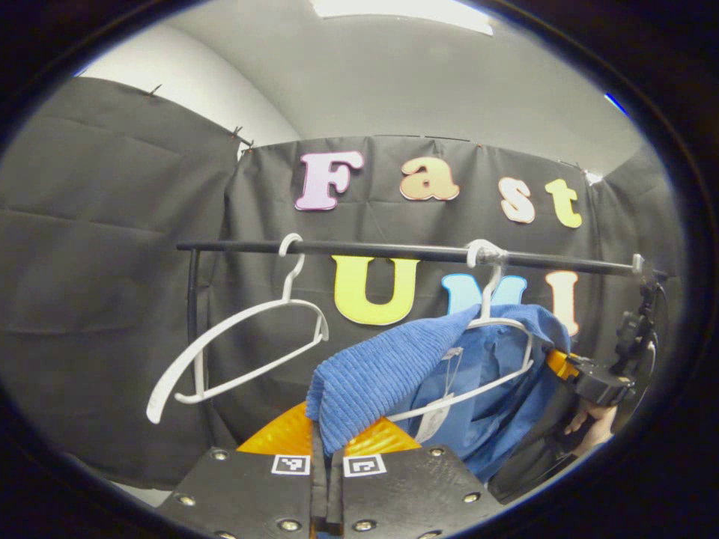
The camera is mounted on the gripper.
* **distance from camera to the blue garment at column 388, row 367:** 4.4 inches
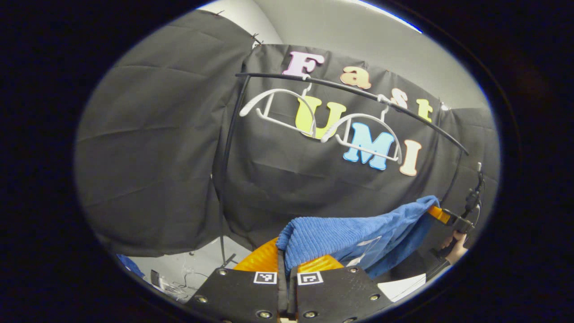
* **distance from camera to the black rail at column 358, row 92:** 13.5 inches
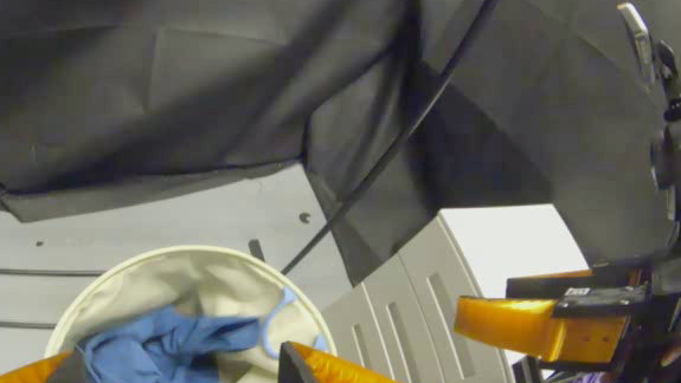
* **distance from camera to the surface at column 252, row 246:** 48.1 inches
